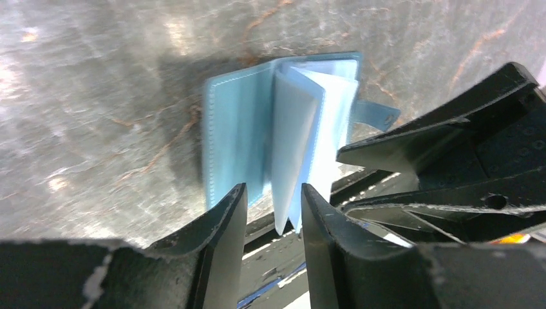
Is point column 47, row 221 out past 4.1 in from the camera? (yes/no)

Yes.

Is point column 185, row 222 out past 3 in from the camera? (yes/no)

Yes.

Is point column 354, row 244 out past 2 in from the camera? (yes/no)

Yes.

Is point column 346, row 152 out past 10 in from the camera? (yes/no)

No.

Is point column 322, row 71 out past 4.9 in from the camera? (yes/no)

Yes.

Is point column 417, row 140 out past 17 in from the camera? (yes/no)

No.

